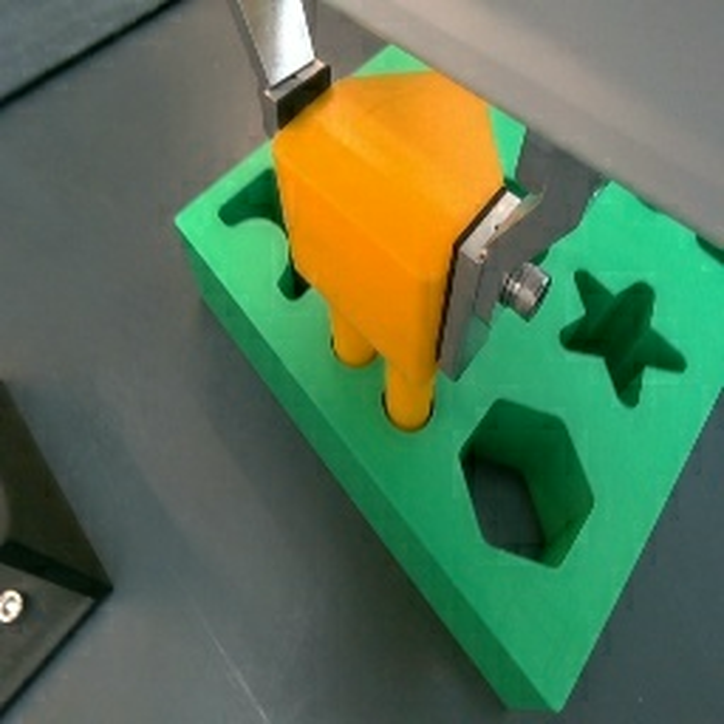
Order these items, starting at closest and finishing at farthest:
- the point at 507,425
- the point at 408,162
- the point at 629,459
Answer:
1. the point at 408,162
2. the point at 629,459
3. the point at 507,425

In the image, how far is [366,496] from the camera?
0.630ft

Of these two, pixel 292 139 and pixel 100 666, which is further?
pixel 100 666

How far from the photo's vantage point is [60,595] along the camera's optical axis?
0.195 meters

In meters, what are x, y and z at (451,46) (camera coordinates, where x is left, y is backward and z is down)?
(-0.017, -0.077, -0.042)

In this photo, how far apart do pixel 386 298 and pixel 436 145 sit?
36mm

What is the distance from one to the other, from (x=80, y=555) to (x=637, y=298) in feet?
0.898

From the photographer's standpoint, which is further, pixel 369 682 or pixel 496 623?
pixel 369 682

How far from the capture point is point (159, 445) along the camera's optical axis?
22.9cm

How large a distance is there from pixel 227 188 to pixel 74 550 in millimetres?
146

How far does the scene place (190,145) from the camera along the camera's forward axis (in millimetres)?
315

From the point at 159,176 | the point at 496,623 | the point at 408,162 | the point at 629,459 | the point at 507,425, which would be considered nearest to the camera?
the point at 408,162

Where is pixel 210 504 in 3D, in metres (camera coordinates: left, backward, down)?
(0.071, -0.218, 0.053)

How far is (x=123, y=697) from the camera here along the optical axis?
18.6cm

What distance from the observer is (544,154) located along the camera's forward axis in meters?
0.087

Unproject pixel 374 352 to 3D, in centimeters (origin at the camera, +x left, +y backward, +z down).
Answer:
(-0.9, -19.0, -0.3)

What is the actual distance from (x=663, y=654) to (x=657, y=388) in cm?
9.0

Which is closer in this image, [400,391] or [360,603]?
[400,391]

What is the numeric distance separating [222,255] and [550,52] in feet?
0.574

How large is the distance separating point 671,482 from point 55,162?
1.274 ft

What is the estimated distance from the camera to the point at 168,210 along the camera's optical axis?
0.956 feet

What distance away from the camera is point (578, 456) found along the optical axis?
17.8 cm

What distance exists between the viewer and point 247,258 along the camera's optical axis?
0.701 ft
